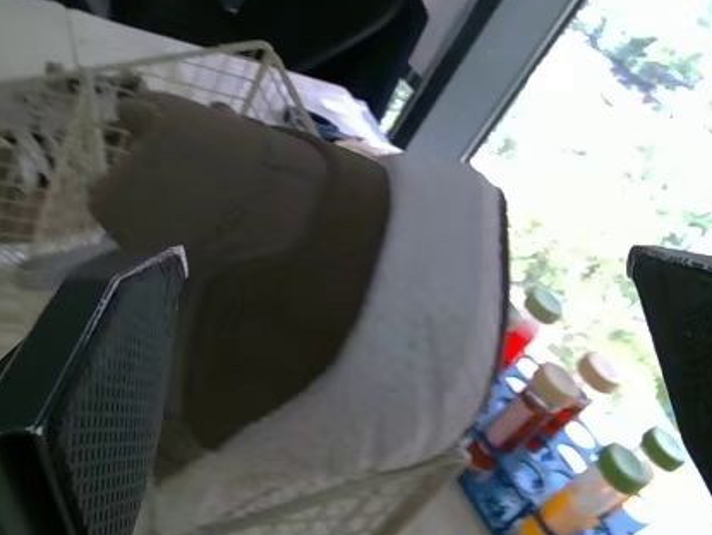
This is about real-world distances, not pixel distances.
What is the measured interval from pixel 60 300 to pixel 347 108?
0.97m

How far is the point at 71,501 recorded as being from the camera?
2.58 inches

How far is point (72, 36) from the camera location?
2.487 ft

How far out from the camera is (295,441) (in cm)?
17.6

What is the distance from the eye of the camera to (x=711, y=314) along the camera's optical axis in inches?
3.20

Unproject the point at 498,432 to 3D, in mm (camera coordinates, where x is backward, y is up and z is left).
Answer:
(-533, -130, -111)

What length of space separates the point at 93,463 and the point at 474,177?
0.14 m

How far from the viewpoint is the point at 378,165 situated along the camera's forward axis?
177mm

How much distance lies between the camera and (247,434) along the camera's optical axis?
17.7cm

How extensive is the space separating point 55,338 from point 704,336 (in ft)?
0.25

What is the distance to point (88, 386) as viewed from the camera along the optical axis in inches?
2.69

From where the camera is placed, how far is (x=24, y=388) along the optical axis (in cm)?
6.4

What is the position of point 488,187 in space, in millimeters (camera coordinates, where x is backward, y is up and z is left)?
(-182, 21, -35)

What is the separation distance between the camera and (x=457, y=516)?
0.52 metres

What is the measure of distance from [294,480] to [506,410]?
37.1 cm

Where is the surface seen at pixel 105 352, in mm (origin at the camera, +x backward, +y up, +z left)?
(-73, -9, 27)
